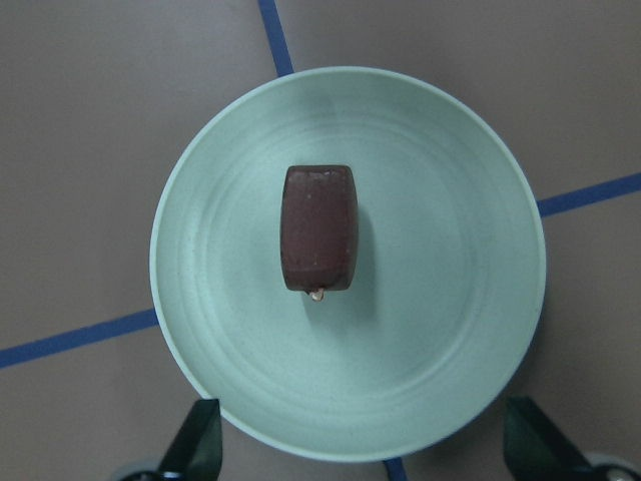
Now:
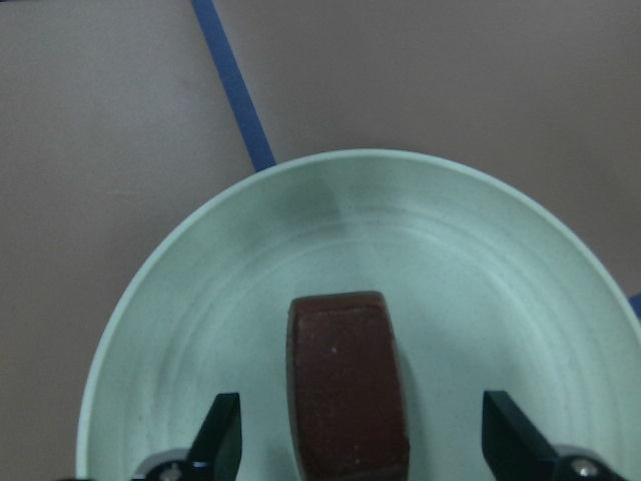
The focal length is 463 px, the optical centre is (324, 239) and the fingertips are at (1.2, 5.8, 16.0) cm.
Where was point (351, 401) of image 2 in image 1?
[316, 227]
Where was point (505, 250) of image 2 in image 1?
[454, 151]
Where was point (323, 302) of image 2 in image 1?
[308, 168]
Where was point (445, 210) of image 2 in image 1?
[413, 119]
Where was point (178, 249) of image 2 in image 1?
[219, 129]
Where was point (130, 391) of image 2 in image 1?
[184, 221]
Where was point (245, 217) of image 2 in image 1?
[266, 112]
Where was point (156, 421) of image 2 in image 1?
[199, 243]
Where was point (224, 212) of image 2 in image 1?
[251, 107]
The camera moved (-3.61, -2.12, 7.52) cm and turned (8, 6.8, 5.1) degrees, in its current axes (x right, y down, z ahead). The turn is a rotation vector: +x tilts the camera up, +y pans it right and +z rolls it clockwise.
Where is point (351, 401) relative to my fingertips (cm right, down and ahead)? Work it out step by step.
Match in image 1: (316, 227)
Lens distortion: small
Without the rotation = (316, 227) rotated by (-8, -6.8, -5.1) degrees = (262, 295)
Parallax in y = 295 − 401 = -106 px
Pixels from centre = 295 − 239 = 56 px
Depth = (focal length × move down − pixels from centre × move ahead) / parallax = (463 × (-2.12) − 56 × 7.52) / (-106) = (-981.56 − 421.12) / (-106) = -1402.68 / (-106) = 13.2 cm
Right of the camera = (x − centre x) × depth / focal length = (351 − 324) × 13.2 / 463 = 0.8 cm
Down from the camera = (y − centre y) × depth / focal length = (401 − 239) × 13.2 / 463 = 4.6 cm
Offset = (right, down, depth) − fingertips = (0.8, 4.6, 13.2) − (1.2, 5.8, 16.0) = (-0.4, -1.2, -2.8) cm
If I closed now, would that point be between the fingertips? maybe
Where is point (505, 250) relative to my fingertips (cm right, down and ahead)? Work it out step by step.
Match in image 1: (454, 151)
Lens distortion: small
Without the rotation = (454, 151) rotated by (-8, -6.8, -5.1) degrees = (390, 210)
Parallax in x = 390 − 505 = -115 px
Pixels from centre = 390 − 324 = 66 px
Depth = (focal length × move right − pixels from centre × move ahead) / parallax = (463 × (-3.61) − 66 × 7.52) / (-115) = (-1671.43 − 496.32) / (-115) = -2167.75 / (-115) = 18.9 cm
Right of the camera = (x − centre x) × depth / focal length = (505 − 324) × 18.9 / 463 = 7.4 cm
Down from the camera = (y − centre y) × depth / focal length = (250 − 239) × 18.9 / 463 = 0.4 cm
Offset = (right, down, depth) − fingertips = (7.4, 0.4, 18.9) − (1.2, 5.8, 16.0) = (6.2, -5.4, 2.9) cm
If I closed now, would that point be between the fingertips? no
